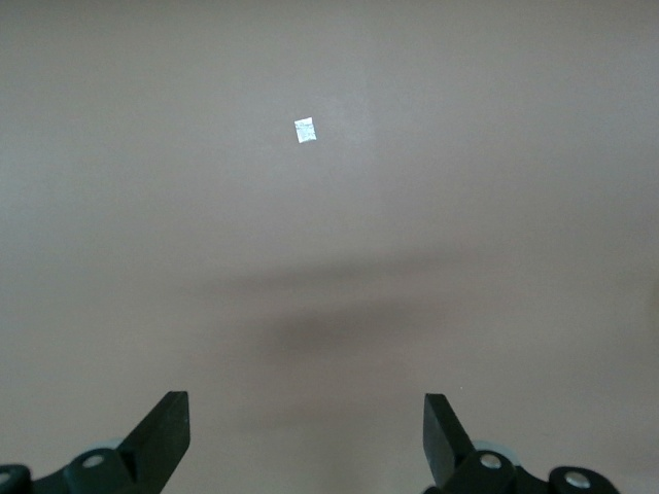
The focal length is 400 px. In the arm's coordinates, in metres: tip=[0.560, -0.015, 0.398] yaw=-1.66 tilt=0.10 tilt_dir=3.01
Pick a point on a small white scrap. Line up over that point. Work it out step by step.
Small white scrap: at (305, 129)
Going straight down, the gripper lands at: (326, 241)
Offset right in the image ≈ -0.025 m
Offset up in the image ≈ 0.153 m
Image right, in the arm's axes = (cos(yaw), sin(yaw)) = (cos(-1.66), sin(-1.66)) = (-0.089, -0.996)
Image up, in the arm's axes = (-sin(yaw), cos(yaw)) = (0.996, -0.089)
Move = offset right × image right + offset up × image up = -0.025 × (-0.089, -0.996) + 0.153 × (0.996, -0.089) = (0.155, 0.011) m
Goal = tip + move = (0.560, -0.015) + (0.155, 0.011) = (0.715, -0.004) m
Distance to move = √(0.155² + 0.011²) = 0.155 m
Lined up before the move (within 0.02 m)? 0.155 ≥ 0.02, so no
